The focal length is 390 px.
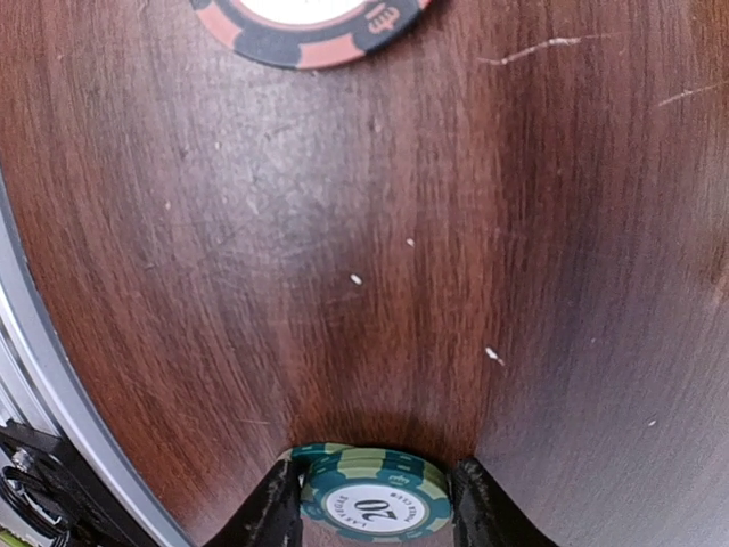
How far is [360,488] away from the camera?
0.084m

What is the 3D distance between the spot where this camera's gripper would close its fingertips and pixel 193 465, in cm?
6.0

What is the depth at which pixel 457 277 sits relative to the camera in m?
0.069

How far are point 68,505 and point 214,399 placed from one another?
0.154 metres

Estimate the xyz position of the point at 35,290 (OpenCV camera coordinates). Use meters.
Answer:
(-0.097, 0.005, 0.083)

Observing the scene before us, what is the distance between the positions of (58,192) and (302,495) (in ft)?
0.318

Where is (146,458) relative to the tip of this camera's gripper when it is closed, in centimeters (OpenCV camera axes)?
(-7.9, 1.0, 1.6)

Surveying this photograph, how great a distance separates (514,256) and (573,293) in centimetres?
1.5

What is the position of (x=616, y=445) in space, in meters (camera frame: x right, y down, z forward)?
(0.068, 0.048, 0.085)

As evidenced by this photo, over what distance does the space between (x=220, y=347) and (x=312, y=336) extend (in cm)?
2.3

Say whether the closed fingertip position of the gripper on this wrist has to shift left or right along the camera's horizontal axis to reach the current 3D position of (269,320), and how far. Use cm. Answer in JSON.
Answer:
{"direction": "left", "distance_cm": 2.2}

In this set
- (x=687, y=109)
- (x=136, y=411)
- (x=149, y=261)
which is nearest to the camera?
(x=687, y=109)

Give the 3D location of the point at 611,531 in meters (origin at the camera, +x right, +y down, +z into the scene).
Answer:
(0.094, 0.102, 0.107)

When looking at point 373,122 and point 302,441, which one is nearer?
point 373,122

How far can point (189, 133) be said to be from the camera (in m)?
0.062

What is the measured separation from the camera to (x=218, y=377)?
0.280 ft

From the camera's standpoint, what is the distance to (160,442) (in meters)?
0.102

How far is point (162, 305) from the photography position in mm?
78

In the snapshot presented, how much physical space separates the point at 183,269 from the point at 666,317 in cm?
10.5

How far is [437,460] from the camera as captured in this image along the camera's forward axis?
0.296 ft

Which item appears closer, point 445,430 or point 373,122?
point 373,122

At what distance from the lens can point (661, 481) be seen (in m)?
0.092

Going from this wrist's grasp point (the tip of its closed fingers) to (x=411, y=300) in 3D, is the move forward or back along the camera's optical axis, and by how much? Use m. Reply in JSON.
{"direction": "back", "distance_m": 0.021}

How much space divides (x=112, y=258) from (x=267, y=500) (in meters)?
0.063

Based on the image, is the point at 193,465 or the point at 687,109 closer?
the point at 687,109

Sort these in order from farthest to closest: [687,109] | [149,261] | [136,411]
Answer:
1. [136,411]
2. [149,261]
3. [687,109]

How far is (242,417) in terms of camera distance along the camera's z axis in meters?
0.091
